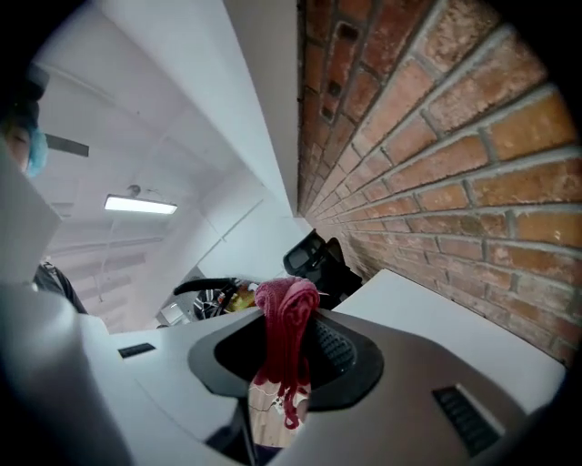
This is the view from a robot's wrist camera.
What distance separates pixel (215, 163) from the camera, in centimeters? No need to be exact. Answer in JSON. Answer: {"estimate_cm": 237}
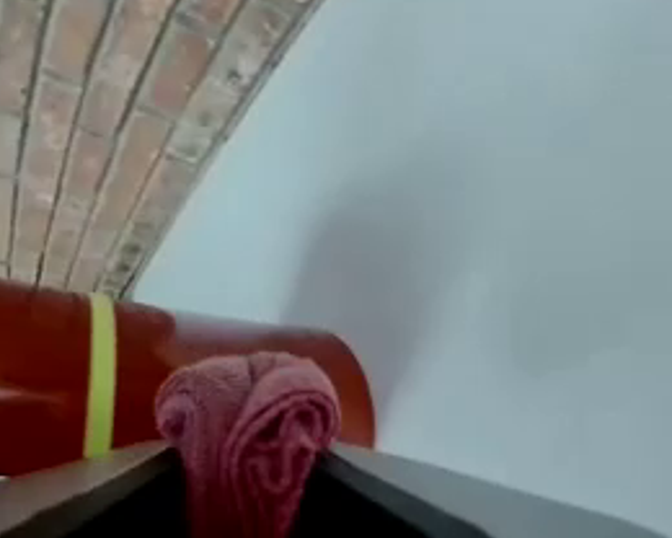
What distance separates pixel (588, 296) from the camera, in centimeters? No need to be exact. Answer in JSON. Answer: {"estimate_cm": 15}
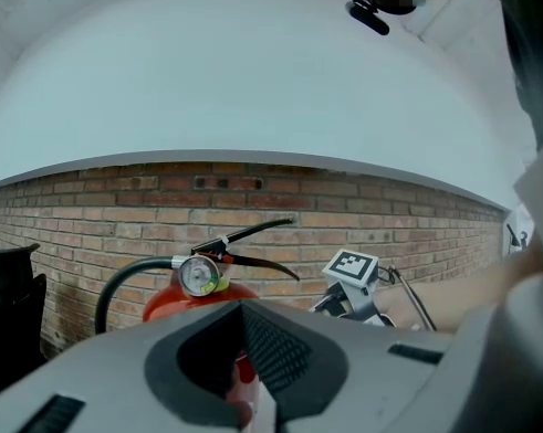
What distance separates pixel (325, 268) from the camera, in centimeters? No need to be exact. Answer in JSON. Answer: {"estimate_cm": 25}
